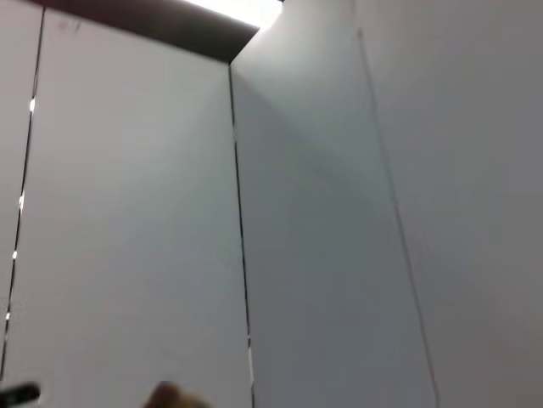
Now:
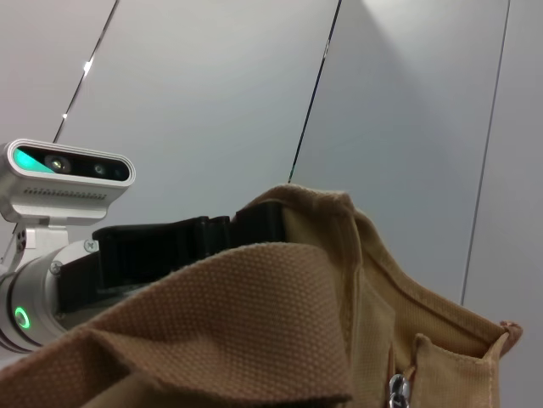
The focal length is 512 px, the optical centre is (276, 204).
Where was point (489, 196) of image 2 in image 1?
[410, 230]
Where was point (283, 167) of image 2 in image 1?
[235, 257]
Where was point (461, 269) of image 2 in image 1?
[412, 305]
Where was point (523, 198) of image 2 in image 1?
[437, 223]
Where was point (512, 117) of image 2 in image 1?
[402, 155]
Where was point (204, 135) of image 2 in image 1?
[151, 260]
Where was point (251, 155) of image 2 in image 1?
[201, 260]
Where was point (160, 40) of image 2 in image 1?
[80, 192]
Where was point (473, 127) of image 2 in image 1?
[375, 172]
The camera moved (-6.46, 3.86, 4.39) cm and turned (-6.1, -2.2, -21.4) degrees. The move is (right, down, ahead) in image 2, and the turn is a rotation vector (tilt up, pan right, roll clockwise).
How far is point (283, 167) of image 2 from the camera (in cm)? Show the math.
In image 1: (235, 257)
Lens distortion: small
Without the rotation = (235, 257) rotated by (6.1, 2.2, 21.4) degrees = (248, 189)
Disparity in x = 248 − 283 = -35 px
Pixels from centre = 248 − 276 = -28 px
Depth = (focal length × move right − pixels from centre × move ahead) ÷ disparity = (512 × (-6.46) − (-28) × 4.39) ÷ (-35) = (-3307.52 − (-122.92)) ÷ (-35) = -3184.6 ÷ (-35) = 91.0 cm
